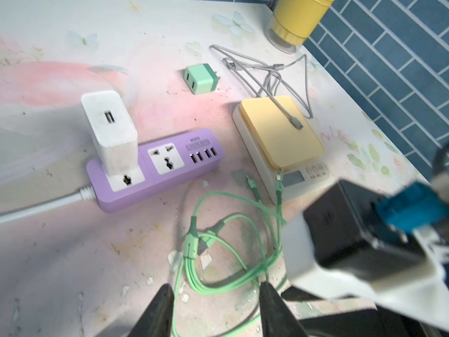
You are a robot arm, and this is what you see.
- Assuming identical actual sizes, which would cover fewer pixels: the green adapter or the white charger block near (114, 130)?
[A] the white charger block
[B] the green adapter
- [B] the green adapter
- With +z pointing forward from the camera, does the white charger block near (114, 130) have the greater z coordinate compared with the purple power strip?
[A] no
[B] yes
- [A] no
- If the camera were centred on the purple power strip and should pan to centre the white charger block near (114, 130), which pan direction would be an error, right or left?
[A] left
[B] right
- [B] right
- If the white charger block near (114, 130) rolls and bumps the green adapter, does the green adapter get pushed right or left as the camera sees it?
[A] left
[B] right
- [B] right
